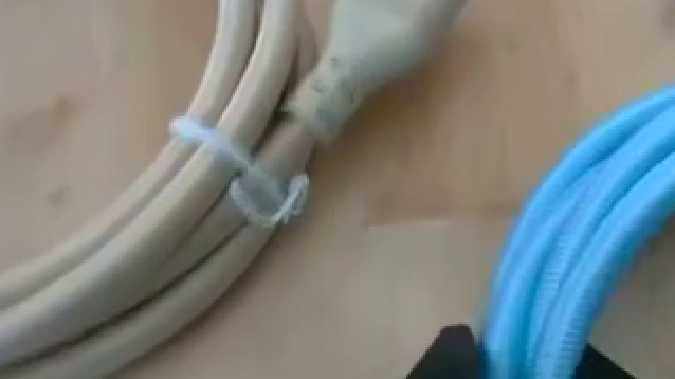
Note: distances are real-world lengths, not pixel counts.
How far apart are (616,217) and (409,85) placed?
52 millimetres

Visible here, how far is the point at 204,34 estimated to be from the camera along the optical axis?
14.0cm

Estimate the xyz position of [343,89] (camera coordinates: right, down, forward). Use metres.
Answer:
(0.002, -0.017, 0.120)

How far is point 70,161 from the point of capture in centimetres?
13.0

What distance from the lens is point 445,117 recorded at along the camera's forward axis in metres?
0.128

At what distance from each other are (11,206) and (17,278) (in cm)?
1.9

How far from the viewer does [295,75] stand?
0.424ft

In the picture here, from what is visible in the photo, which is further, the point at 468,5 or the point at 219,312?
the point at 468,5

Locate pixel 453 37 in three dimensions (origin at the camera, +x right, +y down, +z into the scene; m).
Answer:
(0.023, -0.030, 0.136)

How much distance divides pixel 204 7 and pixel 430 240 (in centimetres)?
6.6

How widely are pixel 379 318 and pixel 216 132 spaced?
39mm

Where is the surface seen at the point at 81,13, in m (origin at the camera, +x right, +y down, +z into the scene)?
(-0.048, -0.033, 0.145)

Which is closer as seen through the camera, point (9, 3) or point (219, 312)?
point (219, 312)

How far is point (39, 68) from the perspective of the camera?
0.458ft

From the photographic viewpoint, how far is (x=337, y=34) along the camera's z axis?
123 mm

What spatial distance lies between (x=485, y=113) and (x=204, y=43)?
0.181 feet

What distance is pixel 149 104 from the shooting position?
134mm

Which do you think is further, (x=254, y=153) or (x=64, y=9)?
(x=64, y=9)

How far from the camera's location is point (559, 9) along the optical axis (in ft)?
0.452

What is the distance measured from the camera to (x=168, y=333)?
114 millimetres
